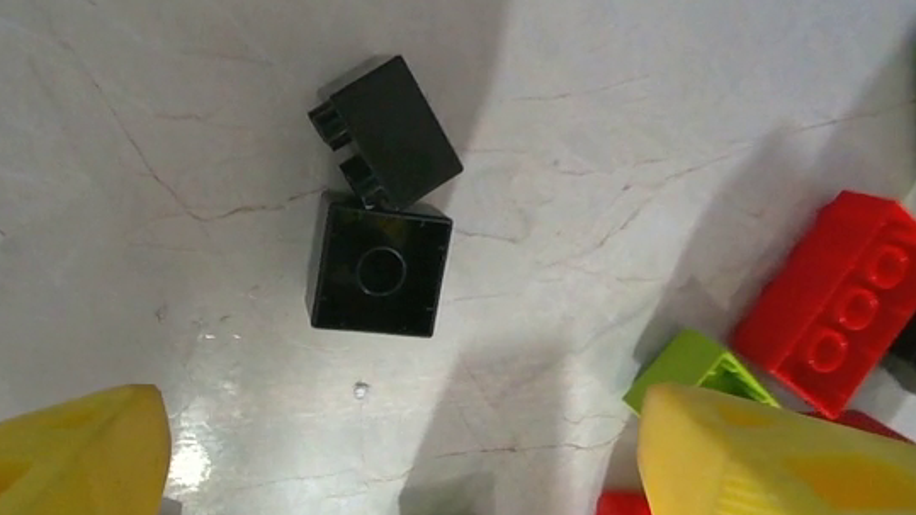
Input: How far forward, along the gripper's axis, is the red lego located at column 865, row 267 from the tips of the jaws (inches)? Use a full sentence.
Output: The fingertips would draw level with the red lego located at column 865, row 267 after a forward move of 3.9 in.
Input: side-to-side offset of the red lego located at column 865, row 267 from fingertips
Measure in inches. Use a full sentence.
Output: With respect to the gripper tips, the lateral displacement of the red lego located at column 865, row 267 is 5.6 in to the right.
